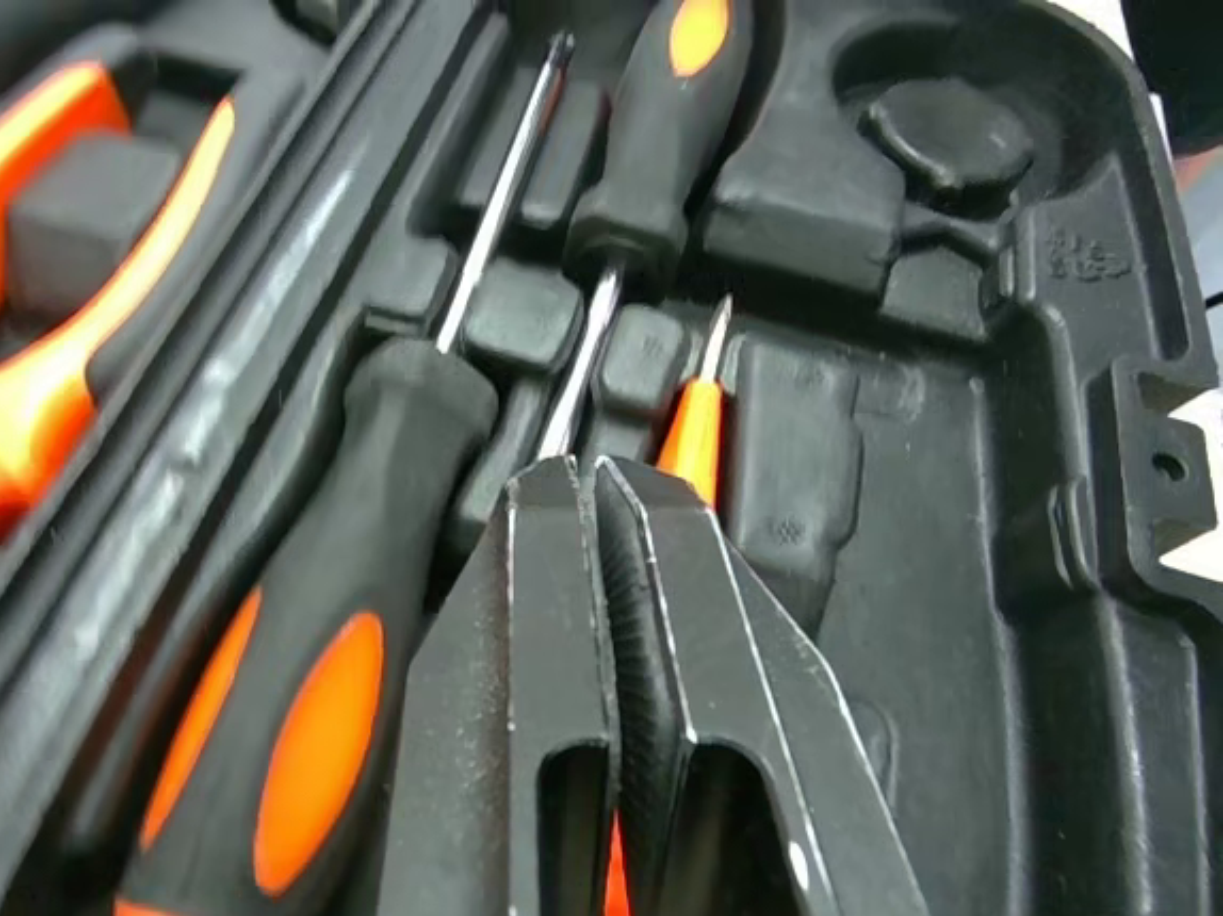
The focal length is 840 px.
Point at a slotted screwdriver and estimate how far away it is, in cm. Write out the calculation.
Position in the image: (691, 58)
Opposite edges: (581, 206), (685, 243)
Span in pixels = sqrt((685 - 581)^2 + (243 - 206)^2) = 110 px
True span ≈ 2.0 cm
Depth = focal length * true span / span in pixels = 840 * 2.0 / 110 = 15.3 cm
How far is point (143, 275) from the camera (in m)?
0.133
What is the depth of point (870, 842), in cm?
5.5
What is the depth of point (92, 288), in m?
0.140
